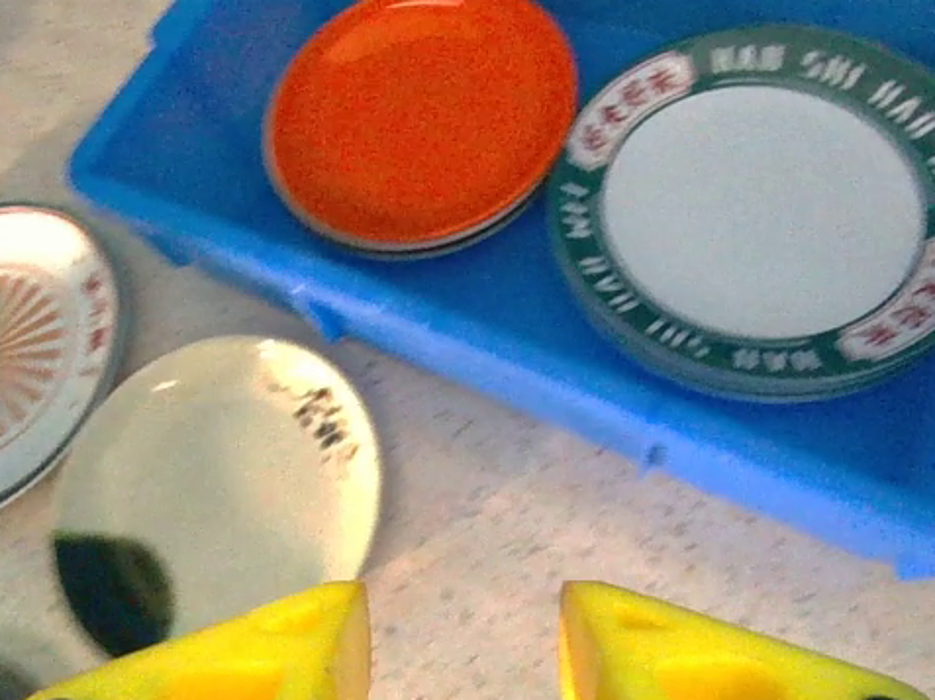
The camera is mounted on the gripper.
the orange-red plate near 420,112 is the destination; in depth from the camera, the blue plastic bin near 469,359 goes farther
The gripper backs away from the cream plate near 216,477 by moving to the right.
Horizontal side of the fingertips where the orange-red plate near 420,112 appears: left
If the robot picked up the cream plate near 216,477, it would carry it to the blue plastic bin near 469,359 by moving it to the right in the frame.
Along the image's vertical axis, the blue plastic bin near 469,359 is displaced from the cream plate near 216,477 in this direction: up.
